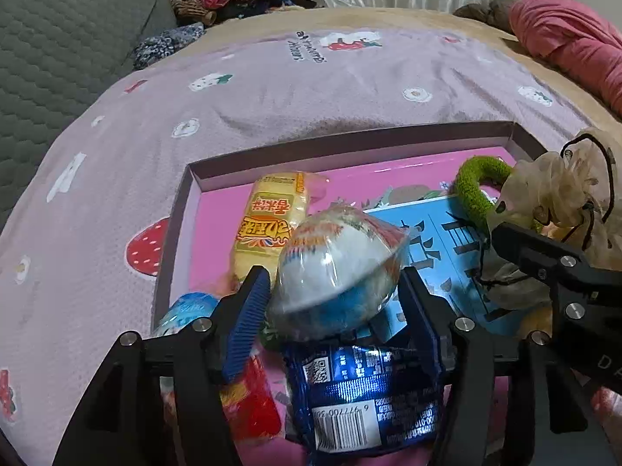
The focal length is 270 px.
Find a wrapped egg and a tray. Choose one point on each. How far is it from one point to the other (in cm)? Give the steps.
Wrapped egg: pixel (336, 260), depth ≈ 9.3 cm
Tray: pixel (341, 139), depth ≈ 20.5 cm
Difference across the image ≈ 7.0 cm
Depth difference = 20.5 − 9.3 = 11.2 cm
Total distance = √(difference across the image² + depth difference²) = √(7.0² + 11.2²) = 13.2 cm
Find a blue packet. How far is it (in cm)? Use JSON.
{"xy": [362, 395], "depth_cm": 8.8}
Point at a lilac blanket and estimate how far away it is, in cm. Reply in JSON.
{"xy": [297, 91], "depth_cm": 30.6}
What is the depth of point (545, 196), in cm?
11.2
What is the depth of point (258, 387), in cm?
8.9
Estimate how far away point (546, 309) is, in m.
0.10
